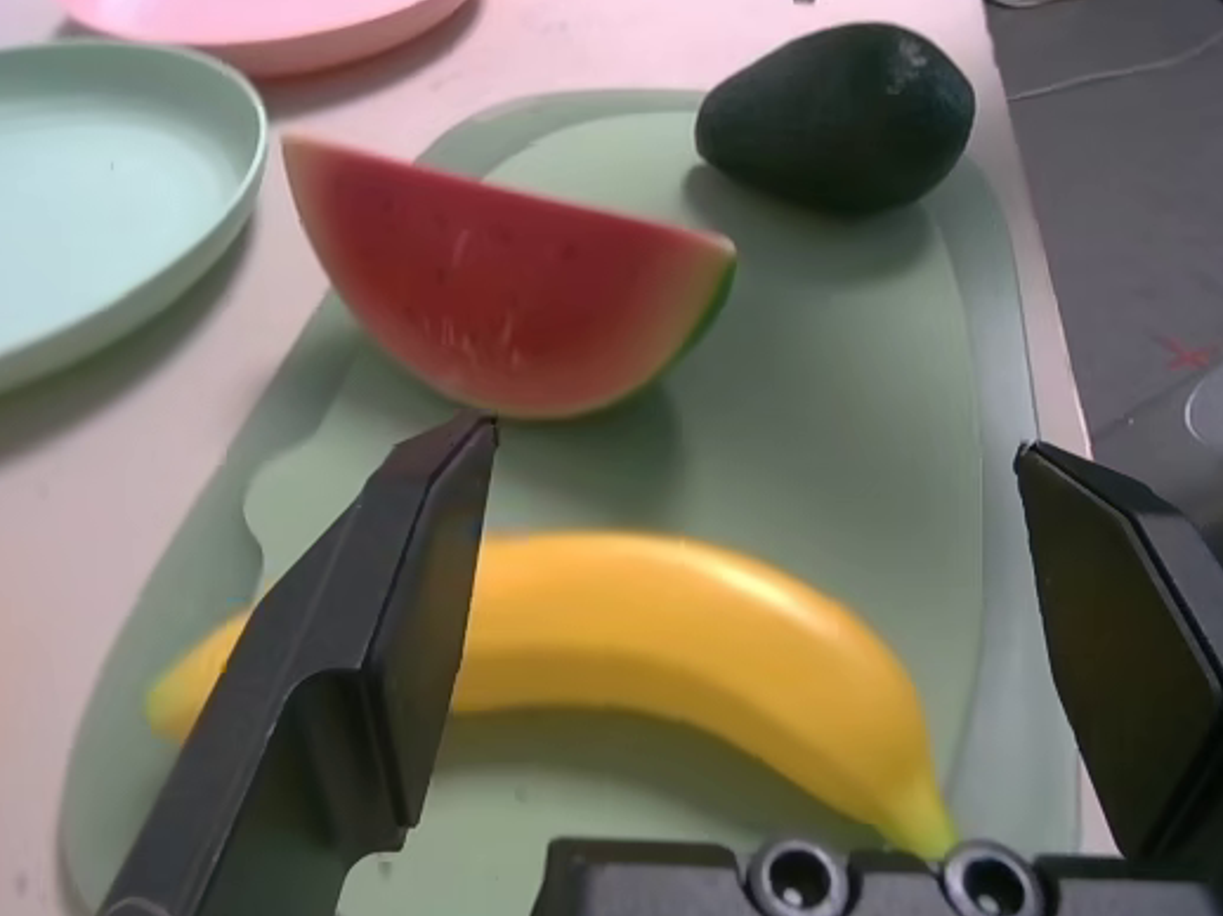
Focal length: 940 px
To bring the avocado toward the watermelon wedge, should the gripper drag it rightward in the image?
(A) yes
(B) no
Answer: (B)
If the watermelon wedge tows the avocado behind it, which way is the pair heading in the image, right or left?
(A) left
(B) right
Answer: (A)
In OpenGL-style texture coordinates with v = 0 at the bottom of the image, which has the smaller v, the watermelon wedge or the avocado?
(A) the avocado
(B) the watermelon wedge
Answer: (B)
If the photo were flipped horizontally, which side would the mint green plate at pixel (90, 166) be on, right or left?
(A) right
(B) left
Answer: (A)
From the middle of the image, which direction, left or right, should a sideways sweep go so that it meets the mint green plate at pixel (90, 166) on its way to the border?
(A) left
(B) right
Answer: (A)
